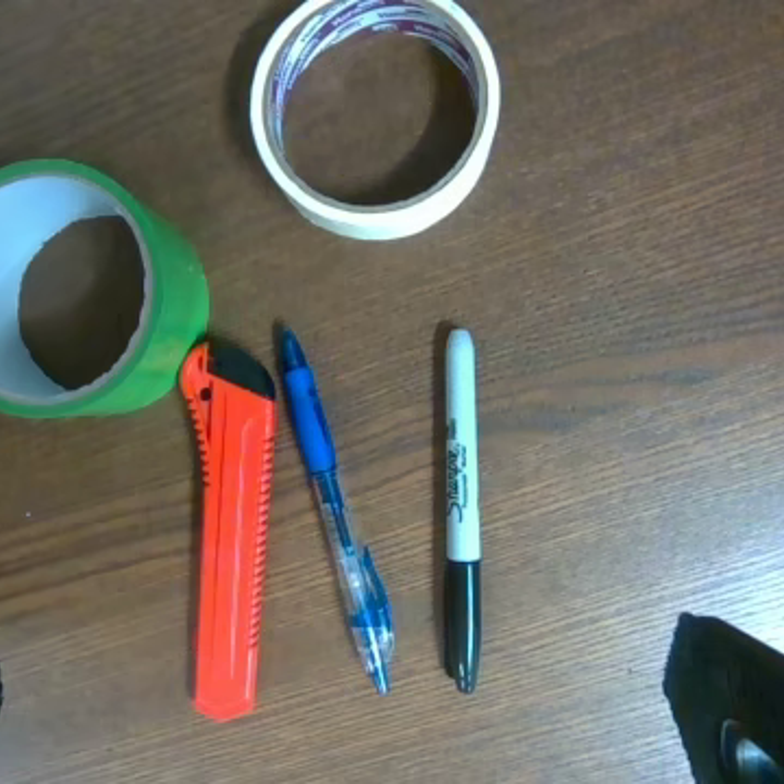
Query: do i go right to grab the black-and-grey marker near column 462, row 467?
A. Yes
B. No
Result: A
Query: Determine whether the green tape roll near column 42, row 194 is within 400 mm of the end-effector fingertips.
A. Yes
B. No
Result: A
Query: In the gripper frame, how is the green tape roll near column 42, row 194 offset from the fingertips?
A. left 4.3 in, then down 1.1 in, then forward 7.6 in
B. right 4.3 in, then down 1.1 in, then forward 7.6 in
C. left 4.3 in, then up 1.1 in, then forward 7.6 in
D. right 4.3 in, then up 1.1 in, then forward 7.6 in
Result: C
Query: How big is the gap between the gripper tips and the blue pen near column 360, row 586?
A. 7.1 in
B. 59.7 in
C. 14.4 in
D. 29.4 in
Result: A
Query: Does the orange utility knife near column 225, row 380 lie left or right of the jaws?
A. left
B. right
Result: A
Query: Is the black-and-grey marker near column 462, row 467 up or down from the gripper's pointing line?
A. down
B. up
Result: A
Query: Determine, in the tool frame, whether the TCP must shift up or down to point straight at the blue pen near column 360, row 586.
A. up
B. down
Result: B
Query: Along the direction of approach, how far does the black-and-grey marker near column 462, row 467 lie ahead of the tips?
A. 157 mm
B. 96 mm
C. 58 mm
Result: A
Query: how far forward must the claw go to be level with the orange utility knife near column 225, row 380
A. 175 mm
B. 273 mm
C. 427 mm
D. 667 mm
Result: A
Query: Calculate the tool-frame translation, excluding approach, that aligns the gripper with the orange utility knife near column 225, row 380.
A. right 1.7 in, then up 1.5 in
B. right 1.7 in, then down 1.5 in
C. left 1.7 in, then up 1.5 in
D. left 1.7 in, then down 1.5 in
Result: D
